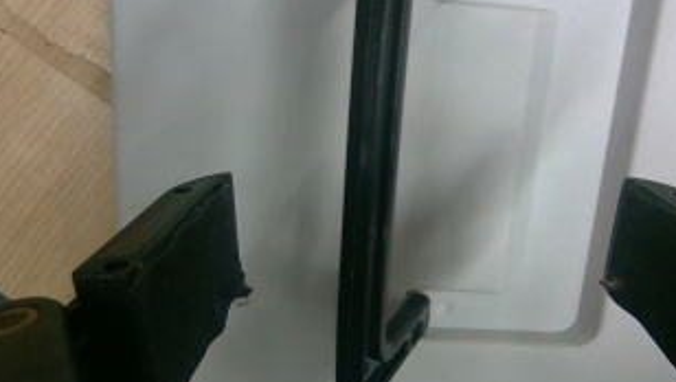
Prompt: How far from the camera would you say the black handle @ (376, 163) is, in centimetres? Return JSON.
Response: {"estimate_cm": 9.0}

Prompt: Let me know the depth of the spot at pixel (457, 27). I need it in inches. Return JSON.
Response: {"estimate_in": 5.0}

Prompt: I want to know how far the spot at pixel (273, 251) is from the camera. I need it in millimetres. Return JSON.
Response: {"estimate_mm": 142}

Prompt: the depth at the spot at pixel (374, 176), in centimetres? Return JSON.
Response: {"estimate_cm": 9.1}

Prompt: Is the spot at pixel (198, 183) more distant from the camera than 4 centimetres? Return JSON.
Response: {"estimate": true}

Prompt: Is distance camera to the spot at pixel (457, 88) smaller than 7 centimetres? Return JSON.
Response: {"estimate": false}

